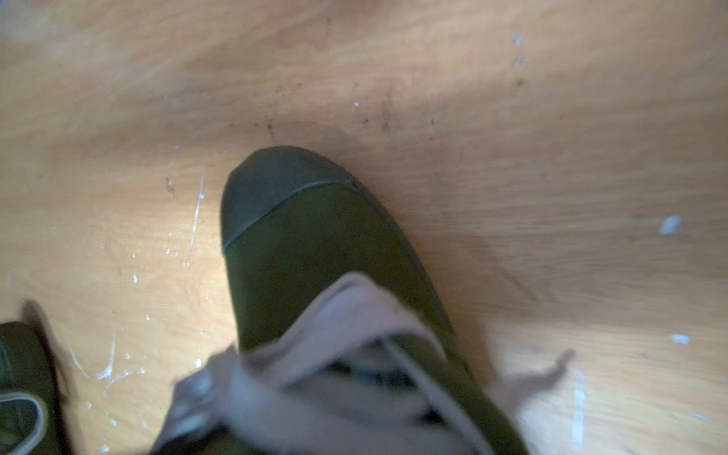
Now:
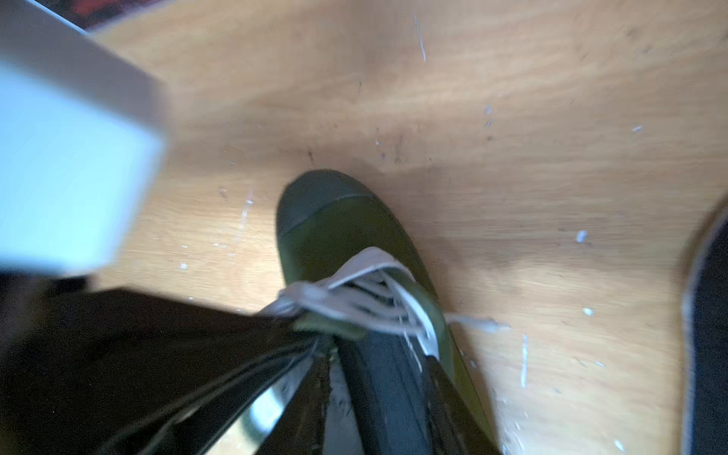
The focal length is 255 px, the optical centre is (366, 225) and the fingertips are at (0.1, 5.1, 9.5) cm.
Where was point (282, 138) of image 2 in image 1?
[233, 109]
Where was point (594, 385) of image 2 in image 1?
[688, 445]
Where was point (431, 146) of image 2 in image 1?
[433, 102]
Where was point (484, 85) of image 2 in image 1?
[508, 3]
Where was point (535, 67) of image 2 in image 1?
out of view
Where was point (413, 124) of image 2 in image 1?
[405, 72]
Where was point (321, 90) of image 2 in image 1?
[277, 35]
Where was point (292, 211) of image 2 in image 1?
[239, 211]
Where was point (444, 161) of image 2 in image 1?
[452, 123]
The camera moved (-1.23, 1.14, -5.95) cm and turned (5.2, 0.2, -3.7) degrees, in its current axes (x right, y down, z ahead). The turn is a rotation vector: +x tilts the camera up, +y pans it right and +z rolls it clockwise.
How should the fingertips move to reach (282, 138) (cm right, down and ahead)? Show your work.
Match in image 1: (233, 109)
Lens distortion: small
Without the rotation = (233, 109) rotated by (-5.2, -0.2, 3.7) degrees = (244, 128)
Shift in x = 244 - 282 = -38 px
Pixels from centre = 244 - 366 = -122 px
Depth = (focal length * move right - pixels from centre * move ahead) / shift = (255 * (-1.23) - (-122) * (-5.95)) / (-38) = (-313.65 - 725.9) / (-38) = -1039.55 / (-38) = 27.4 cm
Right of the camera: about -9.0 cm
Down from the camera: about -8.7 cm
From the fingertips = (right, down, depth) - fingertips = (-9.0, -8.7, 27.4) - (0.1, 5.1, 9.5) = (-9.1, -13.8, 17.9) cm
Between the fingers? no
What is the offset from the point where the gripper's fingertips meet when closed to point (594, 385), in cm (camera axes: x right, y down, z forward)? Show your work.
Match in image 1: (688, 445)
Lens distortion: small
Without the rotation = (688, 445) rotated by (-5.2, -0.2, 3.7) degrees = (699, 511)
Shift in y = 511 - 385 = 126 px
Pixels from centre = 511 - 225 = 286 px
Depth = (focal length * move down - pixels from centre * move ahead) / shift = (255 * 1.14 - 286 * (-5.95)) / 126 = (290.7 - (-1701.7)) / 126 = 1992.4 / 126 = 15.8 cm
Right of the camera: about 14.2 cm
Down from the camera: about 9.2 cm
From the fingertips = (right, down, depth) - fingertips = (14.2, 9.2, 15.8) - (0.1, 5.1, 9.5) = (14.1, 4.1, 6.3) cm
Between the fingers? no
